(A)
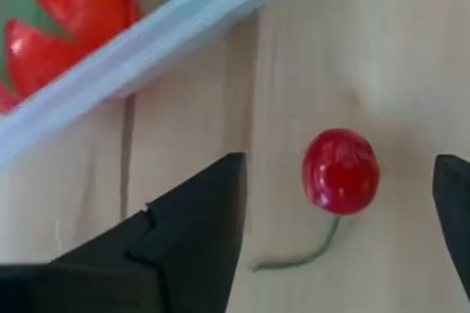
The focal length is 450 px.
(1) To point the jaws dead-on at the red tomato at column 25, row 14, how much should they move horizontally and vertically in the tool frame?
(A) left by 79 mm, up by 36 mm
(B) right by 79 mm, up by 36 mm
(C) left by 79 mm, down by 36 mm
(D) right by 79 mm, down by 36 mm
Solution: A
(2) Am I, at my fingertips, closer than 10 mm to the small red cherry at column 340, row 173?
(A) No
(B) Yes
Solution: A
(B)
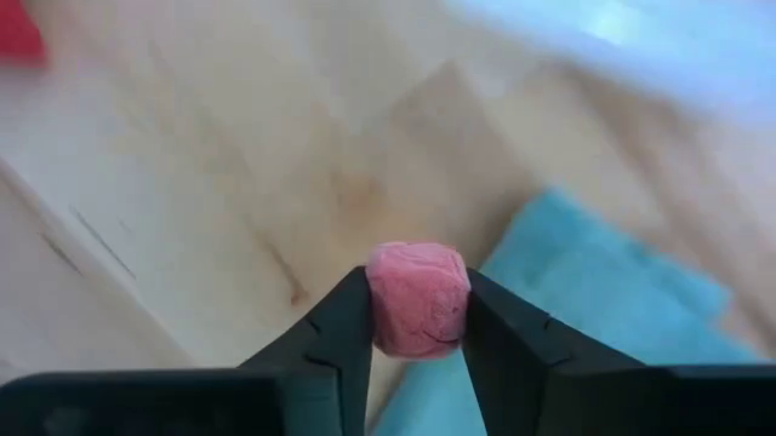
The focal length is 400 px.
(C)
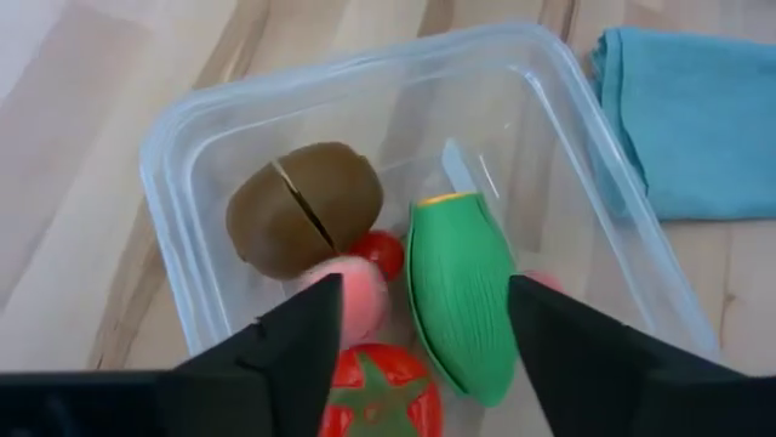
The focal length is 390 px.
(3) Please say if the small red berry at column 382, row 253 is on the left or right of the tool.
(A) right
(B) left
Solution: B
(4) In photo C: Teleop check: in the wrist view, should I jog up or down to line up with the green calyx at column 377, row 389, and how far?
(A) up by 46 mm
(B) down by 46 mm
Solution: B
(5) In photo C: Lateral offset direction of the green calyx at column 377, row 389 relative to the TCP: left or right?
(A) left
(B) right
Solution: A
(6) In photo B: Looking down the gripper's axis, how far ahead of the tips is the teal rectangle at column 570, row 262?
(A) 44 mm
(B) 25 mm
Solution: B
